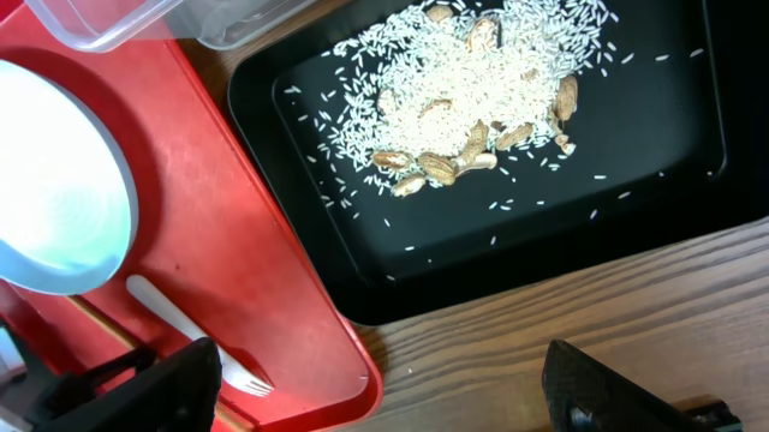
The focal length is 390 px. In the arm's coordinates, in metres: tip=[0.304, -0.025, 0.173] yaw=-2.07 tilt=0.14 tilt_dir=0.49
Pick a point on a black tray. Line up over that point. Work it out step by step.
Black tray: at (663, 113)
Spot straight below the gripper: (412, 175)
Offset right in the picture ≈ 0.147 m
Offset up in the picture ≈ 0.043 m
Picture right, in the arm's axes = (cos(yaw), sin(yaw)) = (cos(-2.07), sin(-2.07)) = (-0.479, -0.878)
Picture up, in the arm's axes = (-sin(yaw), cos(yaw)) = (0.878, -0.479)
Move = offset right · picture right + offset up · picture up = 0.147 · (-0.479, -0.878) + 0.043 · (0.878, -0.479) = (-0.033, -0.150) m
Goal = tip + move = (0.304, -0.025) + (-0.033, -0.150) = (0.271, -0.175) m
Distance to move = √((-0.033)² + (-0.150)²) = 0.154 m
Lined up to begin with (within 0.02 m)? 0.154 ≥ 0.02, so no
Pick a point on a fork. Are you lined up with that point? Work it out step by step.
Fork: at (142, 289)
Spot straight below the gripper: (412, 175)
Offset right in the picture ≈ -0.222 m
Offset up in the picture ≈ -0.106 m
Picture right, in the arm's axes = (cos(yaw), sin(yaw)) = (cos(-2.07), sin(-2.07)) = (-0.479, -0.878)
Picture up, in the arm's axes = (-sin(yaw), cos(yaw)) = (0.878, -0.479)
Move = offset right · picture right + offset up · picture up = -0.222 · (-0.479, -0.878) + (-0.106) · (0.878, -0.479) = (0.013, 0.246) m
Goal = tip + move = (0.304, -0.025) + (0.013, 0.246) = (0.317, 0.221) m
Distance to move = √(0.013² + 0.246²) = 0.246 m
Lined up (within 0.02 m)? 0.246 ≥ 0.02, so no
